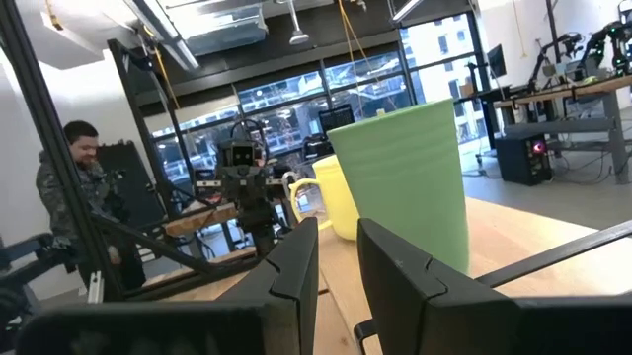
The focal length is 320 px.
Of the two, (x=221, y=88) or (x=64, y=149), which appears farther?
(x=221, y=88)

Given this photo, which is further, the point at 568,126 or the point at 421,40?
the point at 421,40

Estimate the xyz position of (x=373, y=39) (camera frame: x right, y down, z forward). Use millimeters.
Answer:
(859, -1956, 4609)

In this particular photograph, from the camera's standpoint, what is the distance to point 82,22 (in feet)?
10.58

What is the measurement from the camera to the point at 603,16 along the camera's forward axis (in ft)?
11.09

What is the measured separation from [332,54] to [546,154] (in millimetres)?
2901

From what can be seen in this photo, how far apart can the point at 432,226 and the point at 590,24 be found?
15.468ft

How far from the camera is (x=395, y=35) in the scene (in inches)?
181.86

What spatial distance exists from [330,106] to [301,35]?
101.6 cm

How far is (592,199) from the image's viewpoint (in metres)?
2.53

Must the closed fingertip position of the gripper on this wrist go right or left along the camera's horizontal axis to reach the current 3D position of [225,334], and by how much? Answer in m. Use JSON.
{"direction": "left", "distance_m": 0.020}

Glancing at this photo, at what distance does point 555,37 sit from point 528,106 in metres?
0.85

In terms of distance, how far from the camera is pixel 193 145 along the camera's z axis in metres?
4.49

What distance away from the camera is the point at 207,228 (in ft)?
5.52

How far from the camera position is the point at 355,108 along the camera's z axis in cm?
467.2

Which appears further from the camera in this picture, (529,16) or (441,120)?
(529,16)

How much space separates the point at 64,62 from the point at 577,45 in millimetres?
5516

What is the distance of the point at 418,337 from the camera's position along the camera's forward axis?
6.6cm

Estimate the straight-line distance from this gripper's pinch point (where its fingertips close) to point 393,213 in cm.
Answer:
9.7

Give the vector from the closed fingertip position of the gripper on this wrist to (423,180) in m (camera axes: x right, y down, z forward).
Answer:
(0.054, -0.015, 0.080)

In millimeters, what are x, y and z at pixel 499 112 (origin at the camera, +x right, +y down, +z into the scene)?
(2186, -743, 3769)

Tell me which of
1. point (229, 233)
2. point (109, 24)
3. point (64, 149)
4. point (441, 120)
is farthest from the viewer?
point (109, 24)

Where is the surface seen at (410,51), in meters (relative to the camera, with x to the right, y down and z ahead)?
(1.398, -1.802, 4.649)

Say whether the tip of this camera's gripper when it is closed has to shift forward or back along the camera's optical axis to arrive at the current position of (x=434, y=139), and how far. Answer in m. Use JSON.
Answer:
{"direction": "forward", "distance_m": 0.076}

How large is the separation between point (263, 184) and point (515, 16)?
464.0 centimetres

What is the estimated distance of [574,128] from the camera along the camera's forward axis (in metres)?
2.96

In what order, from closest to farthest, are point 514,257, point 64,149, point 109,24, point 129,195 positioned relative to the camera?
1. point 514,257
2. point 64,149
3. point 129,195
4. point 109,24
